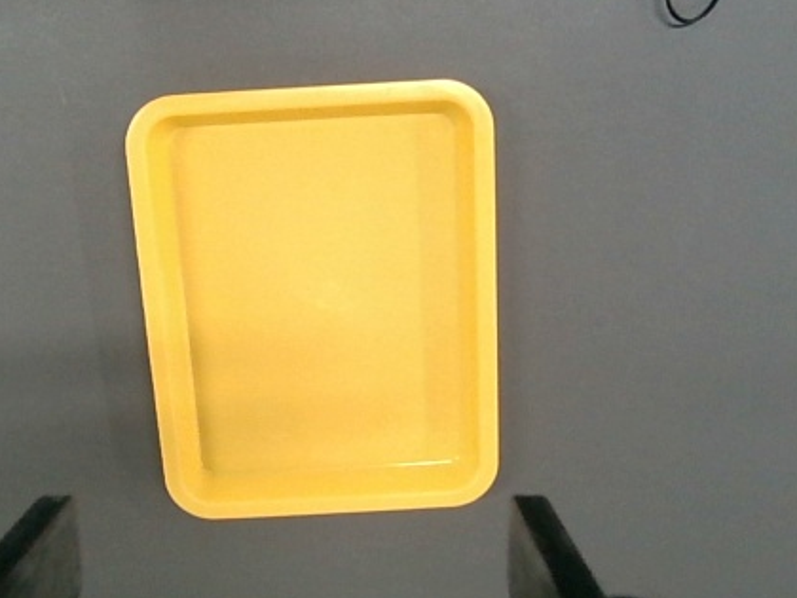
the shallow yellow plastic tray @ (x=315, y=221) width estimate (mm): 263
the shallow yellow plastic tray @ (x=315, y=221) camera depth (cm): 57
